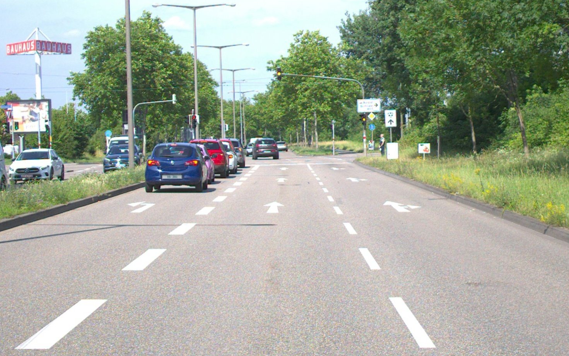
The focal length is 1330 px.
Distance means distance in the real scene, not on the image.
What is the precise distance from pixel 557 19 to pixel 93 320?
21599mm

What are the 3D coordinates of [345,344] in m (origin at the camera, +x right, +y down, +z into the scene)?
(0.47, 1.28, 10.26)

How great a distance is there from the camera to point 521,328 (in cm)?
1092

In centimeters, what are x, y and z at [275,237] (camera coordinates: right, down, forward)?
(-14, 95, 2111)

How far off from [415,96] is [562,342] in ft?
204

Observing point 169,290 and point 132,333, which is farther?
point 169,290

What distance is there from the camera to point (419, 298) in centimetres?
1310

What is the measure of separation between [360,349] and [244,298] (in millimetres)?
3455

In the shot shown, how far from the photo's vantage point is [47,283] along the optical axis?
1448cm

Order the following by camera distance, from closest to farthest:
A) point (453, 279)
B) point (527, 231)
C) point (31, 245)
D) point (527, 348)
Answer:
point (527, 348)
point (453, 279)
point (31, 245)
point (527, 231)

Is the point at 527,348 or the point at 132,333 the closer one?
the point at 527,348

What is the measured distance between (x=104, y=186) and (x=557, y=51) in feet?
41.4

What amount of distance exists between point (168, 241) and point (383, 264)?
192 inches

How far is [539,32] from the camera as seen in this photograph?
30.7 metres

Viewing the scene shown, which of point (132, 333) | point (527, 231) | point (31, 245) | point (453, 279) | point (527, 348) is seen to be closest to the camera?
point (527, 348)

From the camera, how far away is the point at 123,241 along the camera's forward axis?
66.9 feet

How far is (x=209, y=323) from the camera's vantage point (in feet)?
37.4

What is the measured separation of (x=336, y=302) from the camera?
12.8 meters

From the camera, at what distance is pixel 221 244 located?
19.7m

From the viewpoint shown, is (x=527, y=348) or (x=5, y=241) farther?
(x=5, y=241)

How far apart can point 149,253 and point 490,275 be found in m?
5.14

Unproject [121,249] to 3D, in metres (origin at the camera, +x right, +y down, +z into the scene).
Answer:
(-2.29, 0.99, 18.68)

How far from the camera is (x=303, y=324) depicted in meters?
11.4
